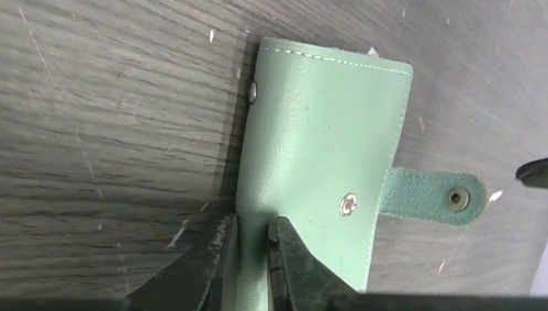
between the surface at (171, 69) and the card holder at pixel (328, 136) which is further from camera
The card holder at pixel (328, 136).

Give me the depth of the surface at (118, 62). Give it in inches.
Approx. 4 inches.

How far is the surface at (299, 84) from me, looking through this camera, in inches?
Approx. 5 inches.

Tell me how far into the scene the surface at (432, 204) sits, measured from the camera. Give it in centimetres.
Approx. 17 centimetres.

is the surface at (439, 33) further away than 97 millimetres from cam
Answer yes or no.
Yes.

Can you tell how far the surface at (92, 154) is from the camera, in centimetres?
Approx. 11 centimetres.

